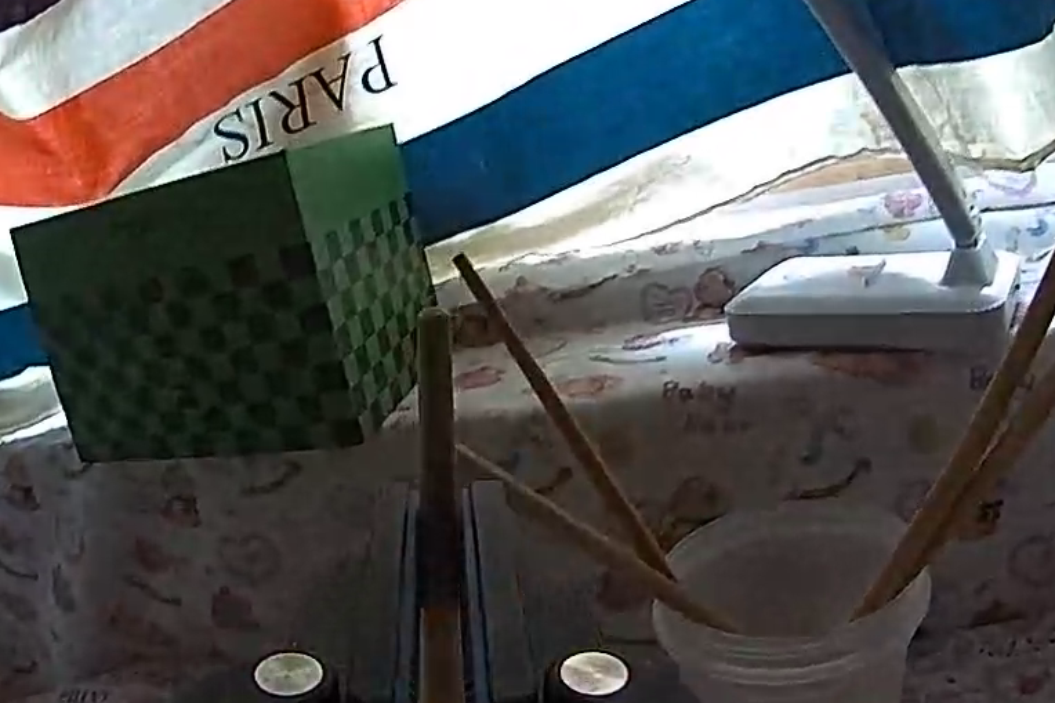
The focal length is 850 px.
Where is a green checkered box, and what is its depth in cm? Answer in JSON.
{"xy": [240, 305], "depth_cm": 36.7}
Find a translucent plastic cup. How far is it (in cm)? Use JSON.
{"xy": [785, 573], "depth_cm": 29.7}
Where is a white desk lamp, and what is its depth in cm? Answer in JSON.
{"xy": [877, 299], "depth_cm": 31.8}
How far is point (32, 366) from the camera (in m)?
0.509
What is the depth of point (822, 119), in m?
0.391
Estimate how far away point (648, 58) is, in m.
0.422
